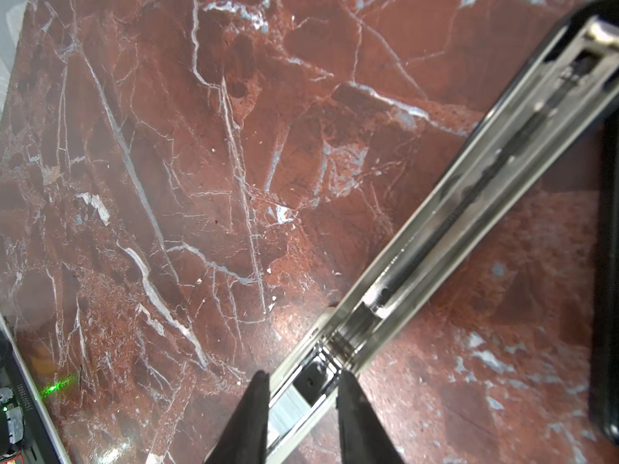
**Please report the distance between the lens and the staples seen at (287,412). Measure in millimeters. No need to be exact.**
Approx. 120 mm.

**Which one's further back, the spot at pixel (518,174) or the spot at pixel (319,380)?**
The spot at pixel (319,380).

**How much distance separates the camera from the spot at pixel (96,203)? Measure in millimeters. No need to be exact.**
Approx. 226 mm.

**Do you think the spot at pixel (513,157) or the spot at pixel (67,38) is closer to the camera?**
The spot at pixel (513,157).

**Report the depth value at the spot at pixel (379,25). Measure in millimeters. No need to be exact.**
Approx. 127 mm.

**What's the distance to the spot at pixel (472,309) from the camera position? Measure in millimeters. No need to be exact.**
Approx. 116 mm.

**How far apart are the staples seen at (287,412) and the spot at pixel (67,38) in real space, point to point? Measure in millimeters. No need to be exact.**
Approx. 347 mm.

